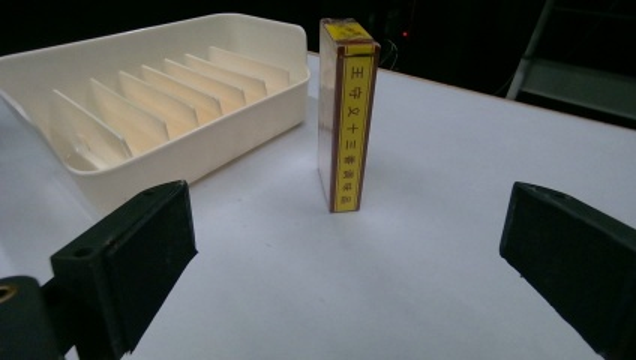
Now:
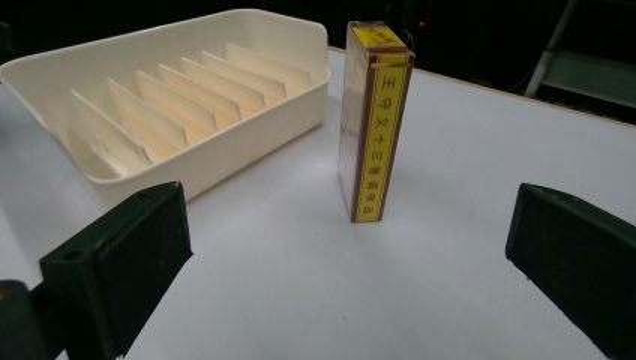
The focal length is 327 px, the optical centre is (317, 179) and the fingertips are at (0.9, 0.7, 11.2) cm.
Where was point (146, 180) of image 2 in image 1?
[128, 173]
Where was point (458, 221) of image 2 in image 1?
[434, 210]
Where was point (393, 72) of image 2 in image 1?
[361, 62]
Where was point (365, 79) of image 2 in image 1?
[335, 70]
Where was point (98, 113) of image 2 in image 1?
[80, 109]
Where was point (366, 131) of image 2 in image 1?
[339, 120]
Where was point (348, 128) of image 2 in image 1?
[325, 122]
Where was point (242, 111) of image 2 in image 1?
[223, 108]
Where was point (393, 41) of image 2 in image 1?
[361, 34]
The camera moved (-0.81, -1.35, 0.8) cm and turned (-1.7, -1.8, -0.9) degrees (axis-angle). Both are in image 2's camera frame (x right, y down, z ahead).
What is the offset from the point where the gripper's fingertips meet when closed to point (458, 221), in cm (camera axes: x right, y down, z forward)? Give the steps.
Match in image 1: (434, 210)
Lens distortion: small
With the camera's turn undone = (434, 210) rotated by (1.7, 1.8, 0.9) degrees = (445, 202)
Disparity in y = 202 - 221 = -19 px
Pixels from centre = 202 - 179 = 23 px
Depth = (focal length × move down - pixels from centre × move ahead) / disparity = (327 × (-1.35) - 23 × 0.8) / (-19) = (-441.45 - 18.4) / (-19) = -459.85 / (-19) = 24.2 cm
Right of the camera = (x - centre x) × depth / focal length = (458 - 317) × 24.2 / 327 = 10.4 cm
Down from the camera = (y - centre y) × depth / focal length = (221 - 179) × 24.2 / 327 = 3.1 cm
From the fingertips = (right, down, depth) - fingertips = (10.4, 3.1, 24.2) - (0.9, 0.7, 11.2) = (9.5, 2.4, 13.0) cm
Between the fingers? no
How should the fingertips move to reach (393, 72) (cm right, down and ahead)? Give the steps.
Match in image 1: (361, 62)
Lens distortion: small
With the camera's turn undone = (361, 62) rotated by (1.7, 1.8, 0.9) degrees = (374, 51)
Disparity in y = 51 - 72 = -21 px
Pixels from centre = 51 - 179 = -128 px
Depth = (focal length × move down - pixels from centre × move ahead) / disparity = (327 × (-1.35) - (-128) × 0.8) / (-21) = (-441.45 - (-102.4)) / (-21) = -339.05 / (-21) = 16.1 cm
Right of the camera = (x - centre x) × depth / focal length = (393 - 317) × 16.1 / 327 = 3.7 cm
Down from the camera = (y - centre y) × depth / focal length = (72 - 179) × 16.1 / 327 = -5.3 cm
From the fingertips = (right, down, depth) - fingertips = (3.7, -5.3, 16.1) - (0.9, 0.7, 11.2) = (2.8, -6.0, 4.9) cm
Between the fingers? no
